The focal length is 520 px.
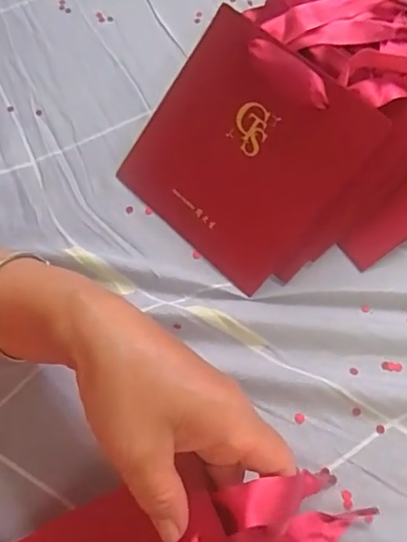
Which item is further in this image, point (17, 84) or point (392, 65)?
point (17, 84)

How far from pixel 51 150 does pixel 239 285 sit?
0.18 meters

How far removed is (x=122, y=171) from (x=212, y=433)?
0.754 feet

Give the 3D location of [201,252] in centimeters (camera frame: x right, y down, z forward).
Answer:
(-0.1, -1.3, 36.5)

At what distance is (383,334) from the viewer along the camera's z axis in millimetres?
342

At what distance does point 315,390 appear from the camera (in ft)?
1.05

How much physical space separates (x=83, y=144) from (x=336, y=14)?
203 millimetres

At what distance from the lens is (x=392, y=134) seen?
0.32 m

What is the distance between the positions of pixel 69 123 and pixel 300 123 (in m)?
0.19

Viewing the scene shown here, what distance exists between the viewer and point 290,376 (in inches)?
12.68

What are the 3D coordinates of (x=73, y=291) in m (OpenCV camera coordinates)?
(-0.061, 0.010, 0.245)

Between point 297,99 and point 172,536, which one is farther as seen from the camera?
point 297,99

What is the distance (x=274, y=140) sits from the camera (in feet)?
1.10

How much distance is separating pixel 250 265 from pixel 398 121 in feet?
0.42

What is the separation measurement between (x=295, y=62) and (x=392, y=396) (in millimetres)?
211

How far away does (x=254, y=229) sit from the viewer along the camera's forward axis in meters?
0.35

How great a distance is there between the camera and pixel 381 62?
0.33m

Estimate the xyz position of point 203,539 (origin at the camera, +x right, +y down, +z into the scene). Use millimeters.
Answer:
(0, 125, 237)

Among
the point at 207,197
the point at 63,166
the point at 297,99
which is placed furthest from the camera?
the point at 63,166

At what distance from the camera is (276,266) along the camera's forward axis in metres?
0.35

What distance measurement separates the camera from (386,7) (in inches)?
14.85

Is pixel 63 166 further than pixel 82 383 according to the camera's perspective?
Yes

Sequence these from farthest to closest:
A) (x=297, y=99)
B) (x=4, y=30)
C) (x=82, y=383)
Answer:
(x=4, y=30)
(x=297, y=99)
(x=82, y=383)
